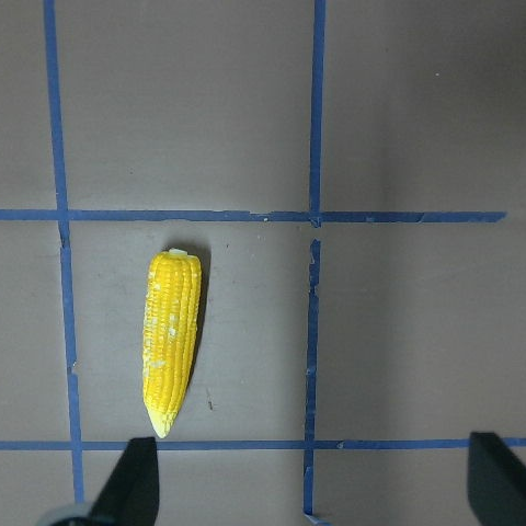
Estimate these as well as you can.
Prompt: How far are the tips of the gripper jaws from the corn located at (174, 271)? A rough figure will do.
Response: The gap is 0.31 metres.

